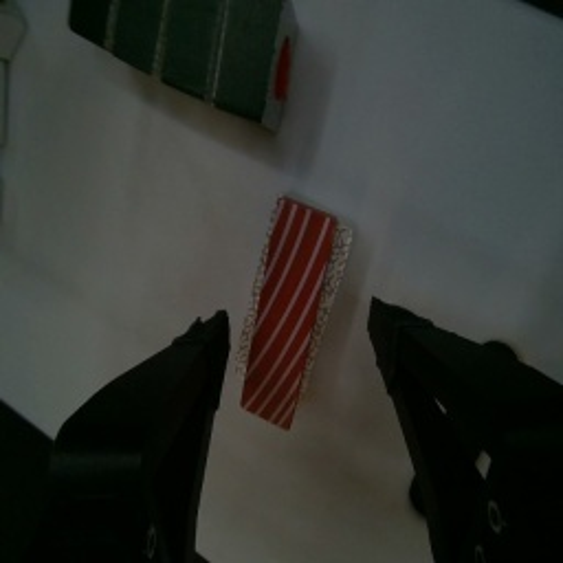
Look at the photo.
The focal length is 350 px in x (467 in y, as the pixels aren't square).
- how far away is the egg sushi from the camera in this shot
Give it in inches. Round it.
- I can't find the egg sushi in this picture.
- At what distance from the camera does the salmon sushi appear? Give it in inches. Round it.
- Its depth is about 6 in.
